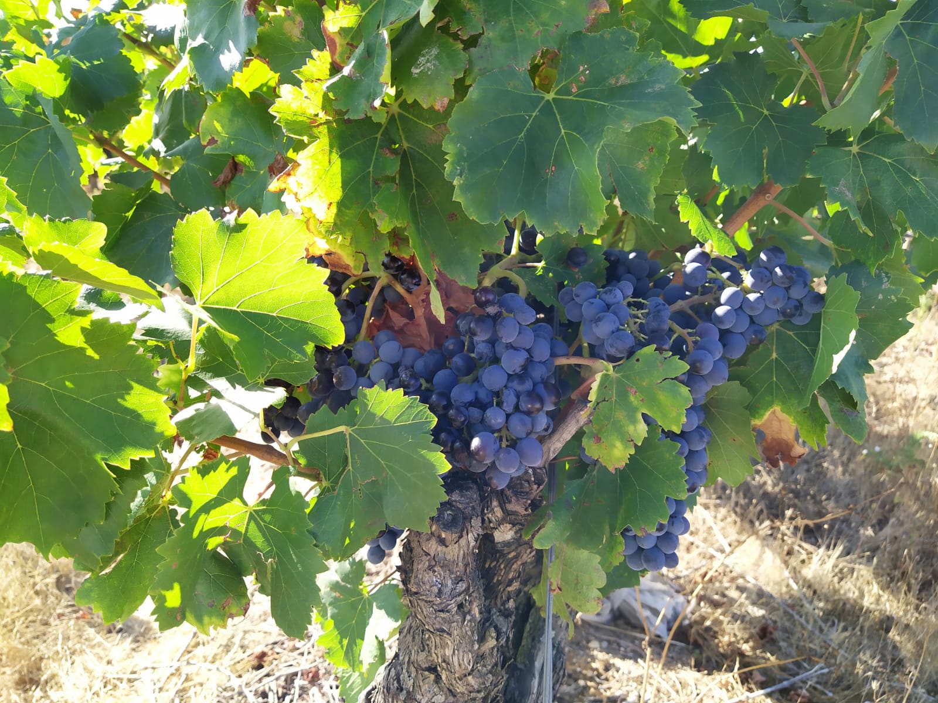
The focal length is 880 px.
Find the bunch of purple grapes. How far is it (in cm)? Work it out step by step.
Position in the image: (685, 331)
Edge pixels: (637, 570), (704, 252)
Size in pixels = sqrt((704 - 637)^2 + (570 - 252)^2) = 325 px
True size: about 19.7 cm
Distance = focal length * true size / size in pixels = 880 * 19.7 / 325 = 53.3 cm
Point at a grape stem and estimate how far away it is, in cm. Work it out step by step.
Position in the image: (265, 454)
Edge pixels: (216, 437), (322, 475)
Size in pixels = sqrt((322 - 216)^2 + (475 - 437)^2) = 113 px
True size: about 6.2 cm
Distance = focal length * true size / size in pixels = 880 * 6.2 / 113 = 48.3 cm
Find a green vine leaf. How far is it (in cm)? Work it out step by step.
Position in the image: (557, 126)
Edge pixels: (456, 198), (662, 61)
Size in pixels = sqrt((662 - 456)^2 + (198 - 61)^2) = 247 px
True size: about 12.3 cm
Distance = focal length * true size / size in pixels = 880 * 12.3 / 247 = 43.8 cm
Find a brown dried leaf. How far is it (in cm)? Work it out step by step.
Position in the image: (780, 440)
Edge pixels: (772, 409), (787, 463)
Size in pixels = sqrt((787 - 772)^2 + (463 - 409)^2) = 56 px
True size: about 3.6 cm
Distance = focal length * true size / size in pixels = 880 * 3.6 / 56 = 56.6 cm
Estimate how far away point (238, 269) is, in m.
0.436
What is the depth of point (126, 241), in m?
0.572
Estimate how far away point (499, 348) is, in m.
0.495
